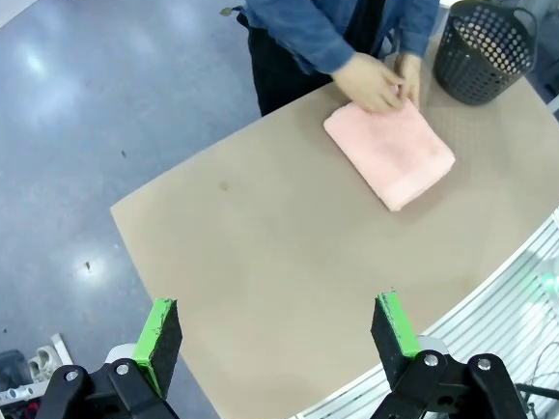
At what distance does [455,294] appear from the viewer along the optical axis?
2.262 ft

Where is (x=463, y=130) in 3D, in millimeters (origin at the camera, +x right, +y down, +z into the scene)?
(468, -199, 791)

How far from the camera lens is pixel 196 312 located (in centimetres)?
69.0

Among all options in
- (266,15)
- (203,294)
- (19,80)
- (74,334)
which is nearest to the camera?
(266,15)

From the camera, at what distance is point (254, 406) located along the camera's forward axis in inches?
25.14

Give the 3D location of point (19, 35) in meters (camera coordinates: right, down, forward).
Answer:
(-2.136, -1.431, 2.050)

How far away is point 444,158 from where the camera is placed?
0.70 m

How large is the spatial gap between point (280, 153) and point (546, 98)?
7.593ft

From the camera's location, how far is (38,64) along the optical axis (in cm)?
194.7

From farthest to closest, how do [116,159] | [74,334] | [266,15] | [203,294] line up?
1. [116,159]
2. [74,334]
3. [203,294]
4. [266,15]

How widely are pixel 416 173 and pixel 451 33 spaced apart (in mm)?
338

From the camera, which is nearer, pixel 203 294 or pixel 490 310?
pixel 203 294

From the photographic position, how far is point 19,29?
6.790ft

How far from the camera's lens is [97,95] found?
184.6cm

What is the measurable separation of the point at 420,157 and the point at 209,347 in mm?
596

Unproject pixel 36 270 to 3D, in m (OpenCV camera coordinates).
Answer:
(-1.337, 0.340, 1.584)

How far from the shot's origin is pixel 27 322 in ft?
4.95

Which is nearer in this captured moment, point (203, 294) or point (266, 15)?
point (266, 15)

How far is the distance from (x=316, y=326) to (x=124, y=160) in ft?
4.82

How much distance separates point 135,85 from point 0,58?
1513 mm

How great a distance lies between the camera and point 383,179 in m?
0.70

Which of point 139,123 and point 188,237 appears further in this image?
point 139,123

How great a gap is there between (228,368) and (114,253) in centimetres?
119.4
